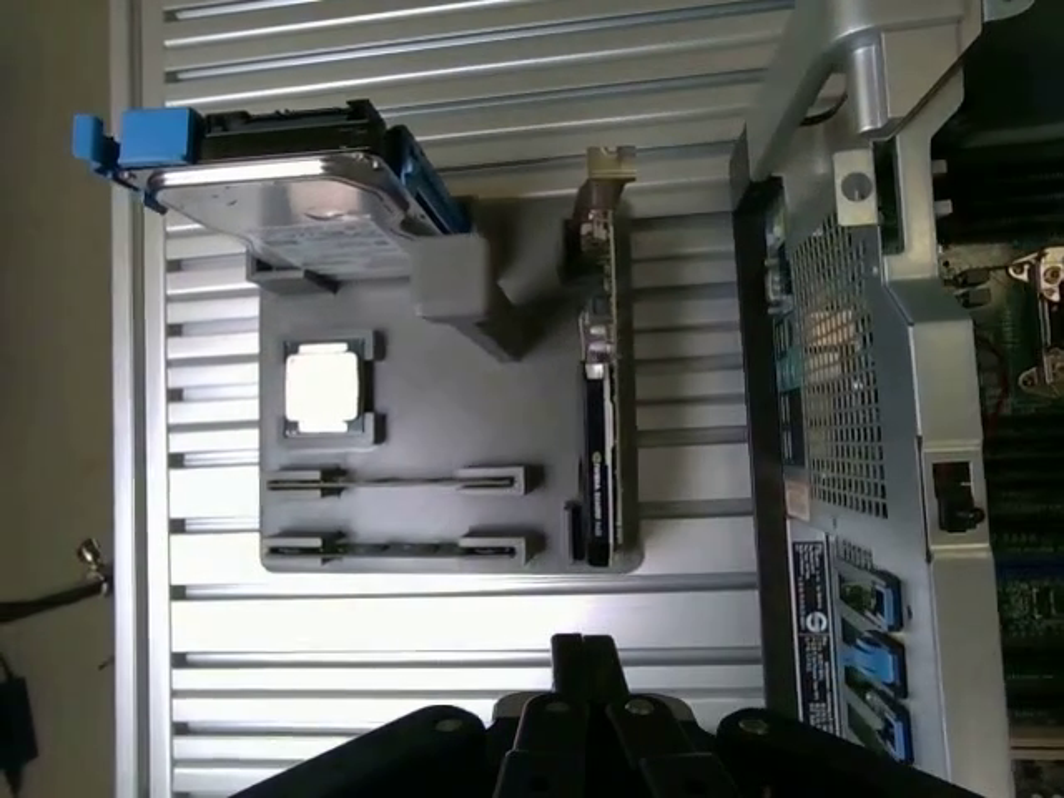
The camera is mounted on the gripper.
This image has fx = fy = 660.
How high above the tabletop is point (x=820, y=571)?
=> approx. 0.6in
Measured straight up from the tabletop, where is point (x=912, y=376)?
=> approx. 6.7in
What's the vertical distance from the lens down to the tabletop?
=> approx. 14.4in
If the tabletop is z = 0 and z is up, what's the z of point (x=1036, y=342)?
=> approx. 0.8in
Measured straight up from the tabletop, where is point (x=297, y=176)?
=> approx. 5.9in
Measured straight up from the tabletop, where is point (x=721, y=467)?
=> approx. 0.0in
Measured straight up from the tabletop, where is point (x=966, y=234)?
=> approx. 0.9in
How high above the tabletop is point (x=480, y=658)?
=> approx. 0.0in
